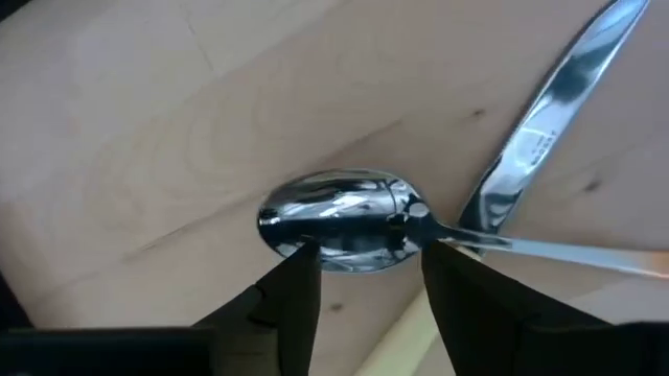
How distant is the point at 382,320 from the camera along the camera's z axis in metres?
0.150

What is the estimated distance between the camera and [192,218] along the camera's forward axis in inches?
5.99

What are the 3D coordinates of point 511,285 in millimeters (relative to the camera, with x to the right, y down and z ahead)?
(37, 20, 72)

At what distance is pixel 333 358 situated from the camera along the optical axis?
156 mm

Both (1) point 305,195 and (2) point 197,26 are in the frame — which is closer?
(1) point 305,195

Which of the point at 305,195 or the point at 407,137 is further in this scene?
the point at 407,137

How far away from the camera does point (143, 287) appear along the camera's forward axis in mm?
162

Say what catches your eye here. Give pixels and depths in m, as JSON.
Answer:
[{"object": "knife", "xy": [544, 136], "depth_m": 0.126}, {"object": "spoon", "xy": [340, 218], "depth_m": 0.112}]

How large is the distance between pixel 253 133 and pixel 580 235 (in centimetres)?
13.9

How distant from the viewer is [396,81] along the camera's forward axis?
131mm

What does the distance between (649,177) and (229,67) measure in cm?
16.9

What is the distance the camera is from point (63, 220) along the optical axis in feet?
0.527

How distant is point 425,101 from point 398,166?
0.089 ft

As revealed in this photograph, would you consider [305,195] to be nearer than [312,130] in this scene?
Yes

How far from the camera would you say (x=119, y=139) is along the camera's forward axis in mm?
149

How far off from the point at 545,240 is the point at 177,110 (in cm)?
16.2

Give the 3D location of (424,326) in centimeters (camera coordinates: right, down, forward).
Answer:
(3.8, 5.9, 14.8)

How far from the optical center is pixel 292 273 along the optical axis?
81 mm
